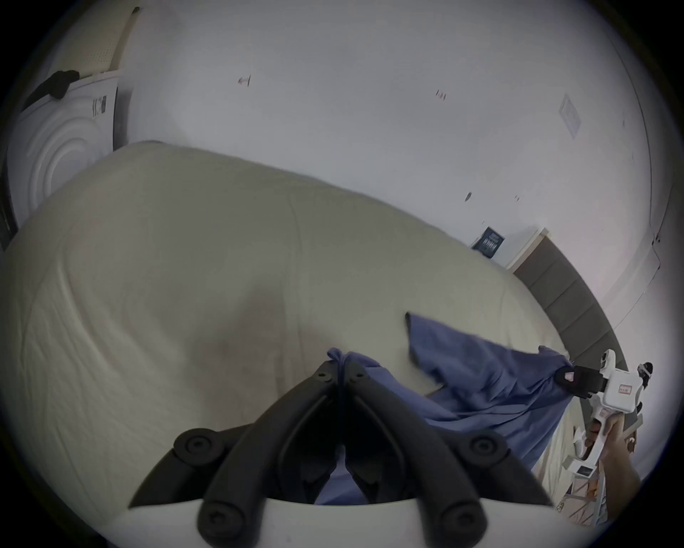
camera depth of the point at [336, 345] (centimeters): 23.9
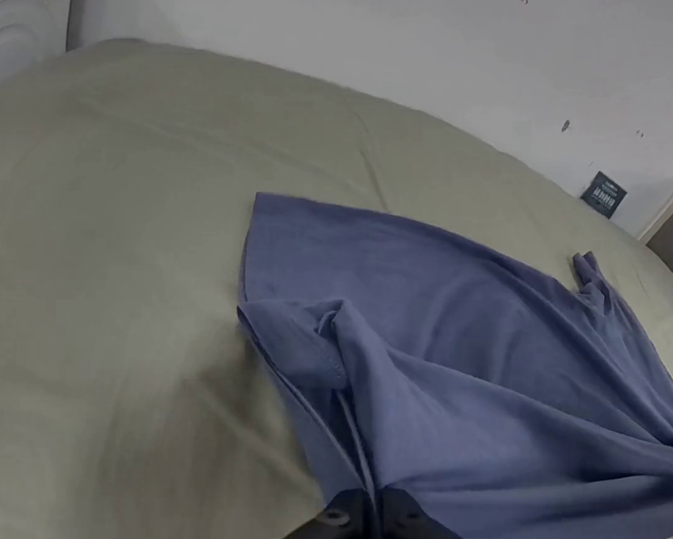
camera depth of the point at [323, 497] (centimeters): 16.0
